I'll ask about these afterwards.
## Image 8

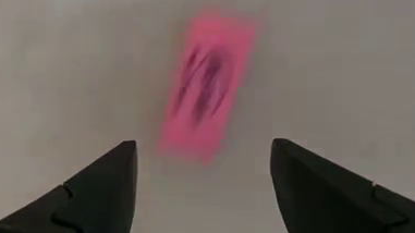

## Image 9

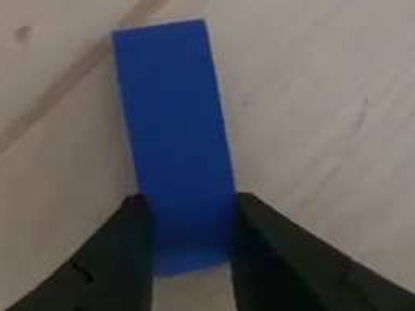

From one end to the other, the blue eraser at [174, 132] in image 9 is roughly 45 millimeters.
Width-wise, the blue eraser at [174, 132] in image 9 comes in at 17 millimeters.
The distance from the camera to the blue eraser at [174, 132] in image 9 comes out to 93 millimeters.
